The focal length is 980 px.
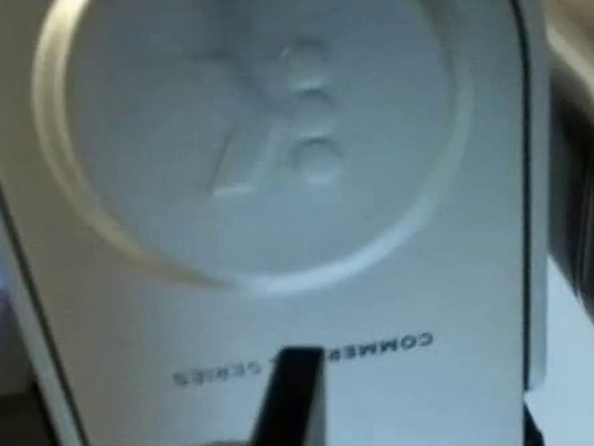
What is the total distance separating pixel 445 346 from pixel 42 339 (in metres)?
0.089

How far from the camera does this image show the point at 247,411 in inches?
8.94

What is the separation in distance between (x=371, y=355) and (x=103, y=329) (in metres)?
0.060

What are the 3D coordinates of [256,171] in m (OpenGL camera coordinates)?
(-0.008, 0.010, -0.201)

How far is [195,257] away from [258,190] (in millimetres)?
20

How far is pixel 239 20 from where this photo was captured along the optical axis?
18.7 centimetres

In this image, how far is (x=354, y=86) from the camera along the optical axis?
0.639 ft

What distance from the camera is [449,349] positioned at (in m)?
0.225

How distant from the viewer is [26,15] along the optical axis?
0.183m

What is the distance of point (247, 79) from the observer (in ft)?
0.630

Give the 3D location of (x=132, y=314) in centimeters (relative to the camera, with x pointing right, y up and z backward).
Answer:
(-3.5, -2.0, -21.4)

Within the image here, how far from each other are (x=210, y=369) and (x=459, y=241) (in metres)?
0.063

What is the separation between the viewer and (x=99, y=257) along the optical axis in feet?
0.680

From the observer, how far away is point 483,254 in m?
0.215

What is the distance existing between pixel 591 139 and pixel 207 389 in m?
0.232

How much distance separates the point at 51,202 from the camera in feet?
0.659

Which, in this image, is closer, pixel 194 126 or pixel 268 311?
pixel 194 126

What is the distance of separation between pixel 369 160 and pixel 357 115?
0.034 ft

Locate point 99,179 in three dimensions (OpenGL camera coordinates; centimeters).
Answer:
(-3.8, 0.8, -19.9)

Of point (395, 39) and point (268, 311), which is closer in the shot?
point (395, 39)
